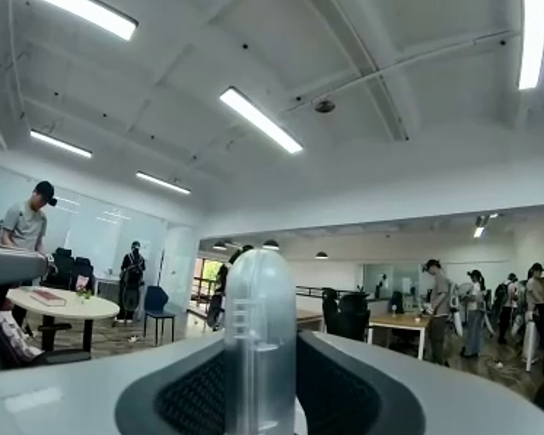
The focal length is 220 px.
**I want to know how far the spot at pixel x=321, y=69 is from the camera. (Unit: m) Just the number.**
2.34

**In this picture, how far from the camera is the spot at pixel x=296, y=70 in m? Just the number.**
2.42

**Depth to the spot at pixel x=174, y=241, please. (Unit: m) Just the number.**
5.43

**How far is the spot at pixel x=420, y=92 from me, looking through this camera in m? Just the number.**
2.21

